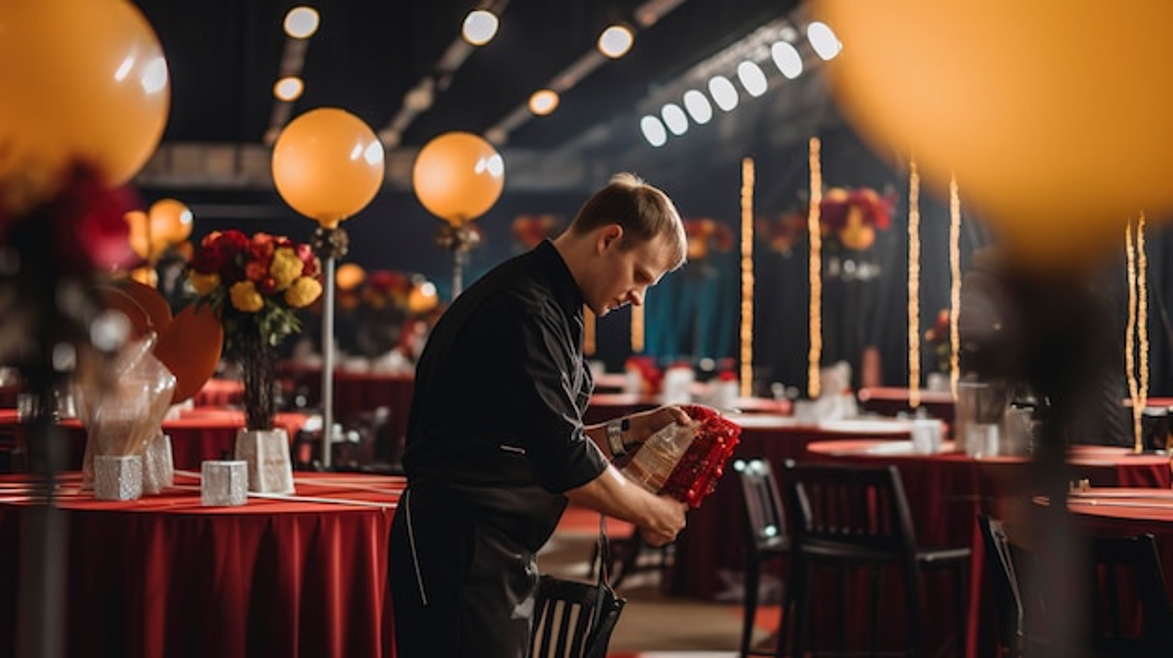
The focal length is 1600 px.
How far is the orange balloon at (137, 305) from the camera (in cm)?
475.4
